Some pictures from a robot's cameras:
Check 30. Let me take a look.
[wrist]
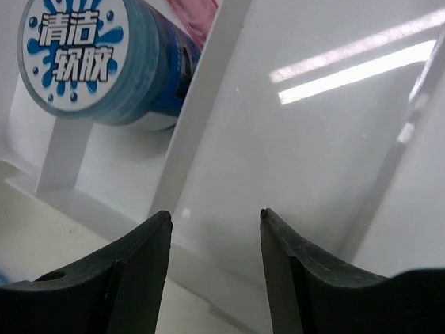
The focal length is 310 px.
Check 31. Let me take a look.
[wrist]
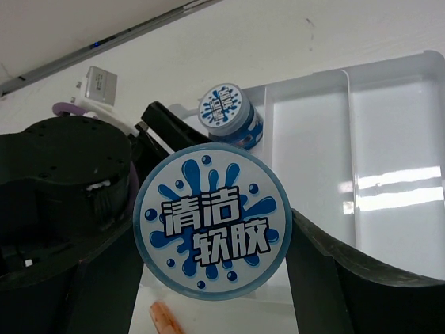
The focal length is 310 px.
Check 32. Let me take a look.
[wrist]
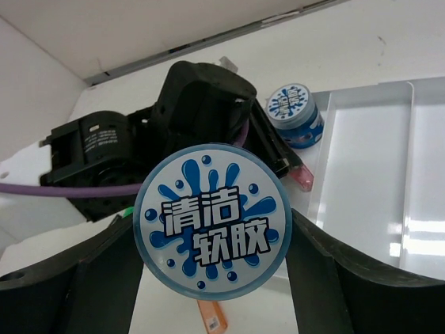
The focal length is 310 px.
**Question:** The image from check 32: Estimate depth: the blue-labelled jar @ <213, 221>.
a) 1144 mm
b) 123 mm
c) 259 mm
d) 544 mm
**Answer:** b

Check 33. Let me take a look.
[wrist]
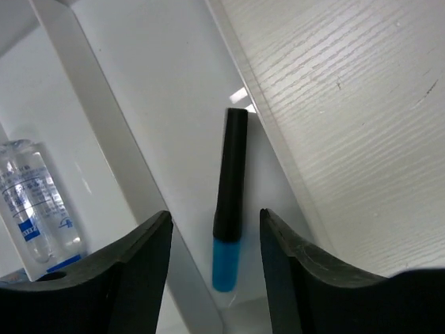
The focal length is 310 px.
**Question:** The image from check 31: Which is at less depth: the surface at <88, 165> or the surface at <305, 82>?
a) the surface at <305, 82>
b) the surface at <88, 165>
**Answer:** b

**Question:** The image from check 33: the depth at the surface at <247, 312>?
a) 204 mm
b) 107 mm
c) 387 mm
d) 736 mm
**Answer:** a

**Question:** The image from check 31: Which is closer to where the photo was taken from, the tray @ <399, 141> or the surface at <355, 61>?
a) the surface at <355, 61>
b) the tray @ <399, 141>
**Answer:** b

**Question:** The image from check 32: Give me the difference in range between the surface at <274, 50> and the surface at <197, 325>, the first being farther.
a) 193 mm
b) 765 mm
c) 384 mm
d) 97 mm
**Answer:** a

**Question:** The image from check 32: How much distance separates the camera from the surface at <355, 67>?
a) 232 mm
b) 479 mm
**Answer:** b

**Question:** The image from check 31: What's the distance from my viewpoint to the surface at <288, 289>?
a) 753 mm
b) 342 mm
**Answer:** b

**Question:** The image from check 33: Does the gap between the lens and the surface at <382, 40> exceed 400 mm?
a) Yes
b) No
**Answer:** b

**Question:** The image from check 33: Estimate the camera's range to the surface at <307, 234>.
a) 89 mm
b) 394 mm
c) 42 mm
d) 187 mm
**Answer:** d

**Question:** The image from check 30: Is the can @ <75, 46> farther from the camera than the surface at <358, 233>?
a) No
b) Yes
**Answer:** a

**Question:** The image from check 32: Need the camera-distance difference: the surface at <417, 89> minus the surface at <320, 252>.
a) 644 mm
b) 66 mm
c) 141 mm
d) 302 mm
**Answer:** d

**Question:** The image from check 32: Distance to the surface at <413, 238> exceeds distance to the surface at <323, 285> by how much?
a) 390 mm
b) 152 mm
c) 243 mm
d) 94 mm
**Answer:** c

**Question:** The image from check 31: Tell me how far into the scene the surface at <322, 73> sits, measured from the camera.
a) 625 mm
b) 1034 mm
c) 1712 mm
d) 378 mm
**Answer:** d

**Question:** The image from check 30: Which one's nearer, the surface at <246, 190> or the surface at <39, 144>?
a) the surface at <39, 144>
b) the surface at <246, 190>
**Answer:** b

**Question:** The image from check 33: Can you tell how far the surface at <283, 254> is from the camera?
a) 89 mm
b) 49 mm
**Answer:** a

